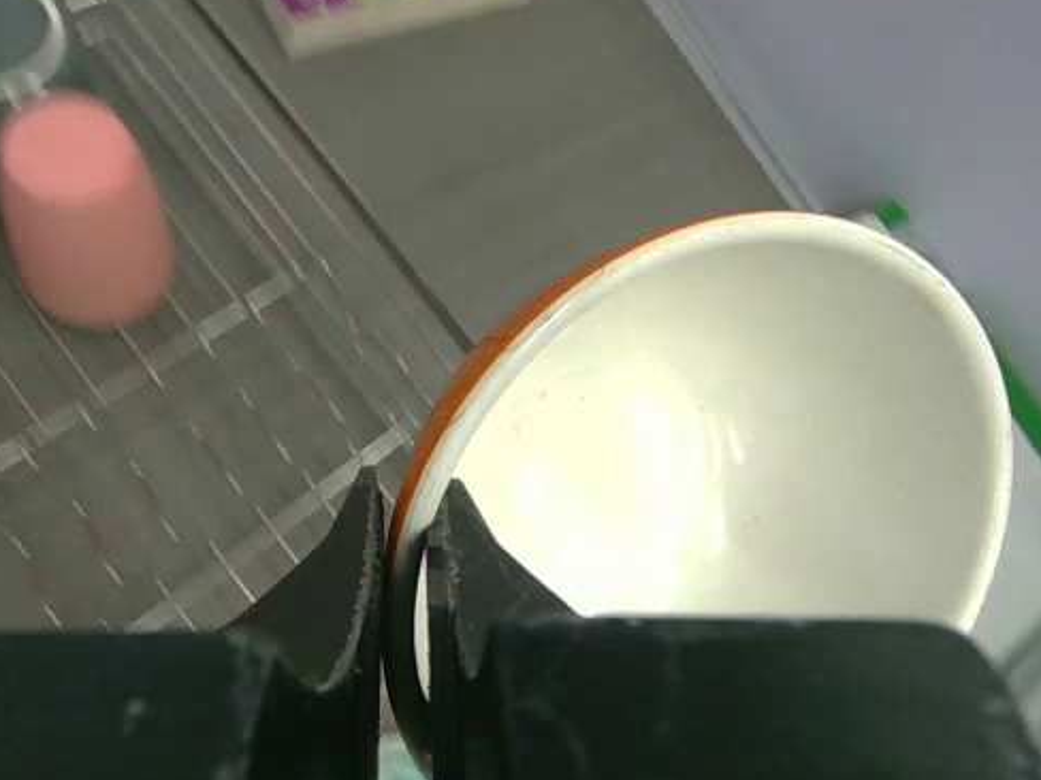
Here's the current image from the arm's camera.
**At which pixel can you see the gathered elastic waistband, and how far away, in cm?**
No gathered elastic waistband visible

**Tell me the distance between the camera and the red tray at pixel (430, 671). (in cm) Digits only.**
Not in frame

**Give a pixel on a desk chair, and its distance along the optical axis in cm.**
Can't see any desk chair

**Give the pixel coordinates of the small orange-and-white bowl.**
(730, 444)

